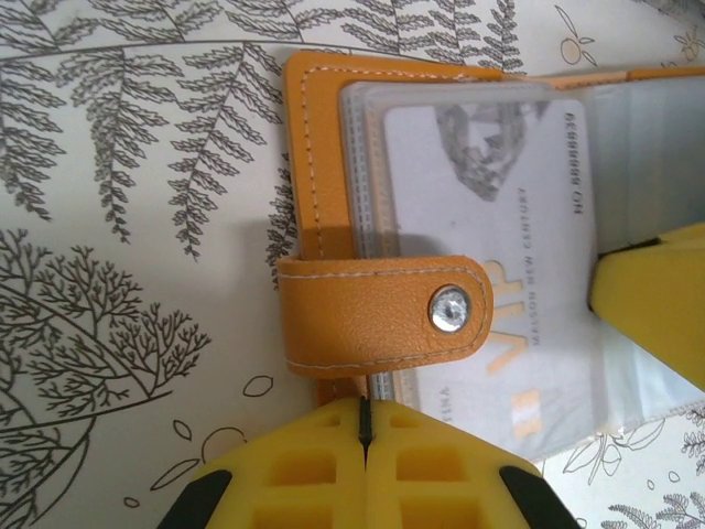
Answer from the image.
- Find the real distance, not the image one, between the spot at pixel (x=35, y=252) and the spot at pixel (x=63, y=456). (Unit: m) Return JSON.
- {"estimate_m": 0.036}
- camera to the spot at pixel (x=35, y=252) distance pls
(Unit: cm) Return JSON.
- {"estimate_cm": 7.4}
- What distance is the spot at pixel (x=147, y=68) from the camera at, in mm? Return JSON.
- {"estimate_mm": 81}
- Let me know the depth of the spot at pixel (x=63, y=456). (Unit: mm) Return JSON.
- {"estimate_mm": 75}
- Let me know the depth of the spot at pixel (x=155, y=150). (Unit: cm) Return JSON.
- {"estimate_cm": 8.2}
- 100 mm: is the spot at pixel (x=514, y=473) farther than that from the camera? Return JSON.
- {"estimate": false}
